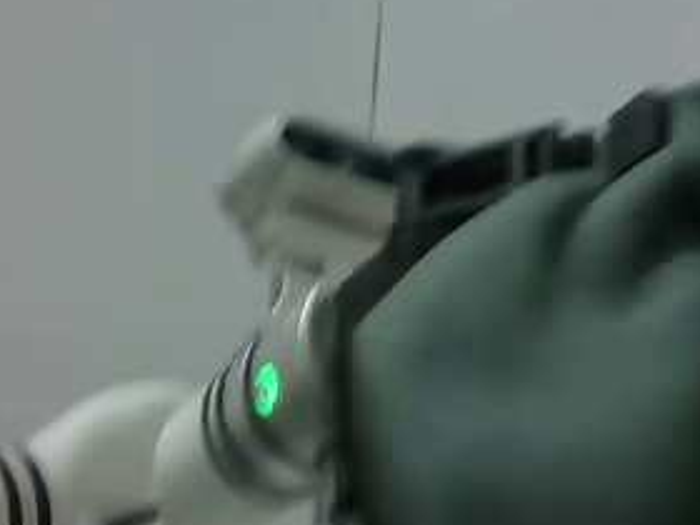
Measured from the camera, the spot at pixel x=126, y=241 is seventy-eight centimetres away.
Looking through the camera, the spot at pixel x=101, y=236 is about seventy-eight centimetres away.
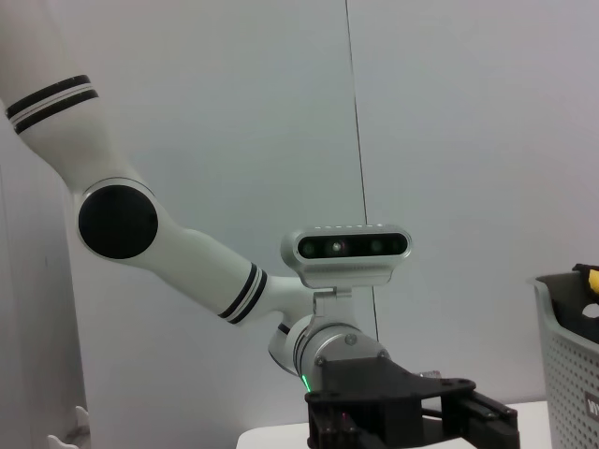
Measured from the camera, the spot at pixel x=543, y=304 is fifty-nine centimetres away.
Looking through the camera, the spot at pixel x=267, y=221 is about seventy-five centimetres away.
